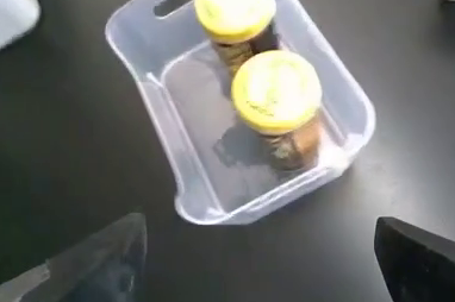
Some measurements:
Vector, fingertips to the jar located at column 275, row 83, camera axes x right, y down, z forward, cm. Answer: (1.8, -6.6, 11.4)
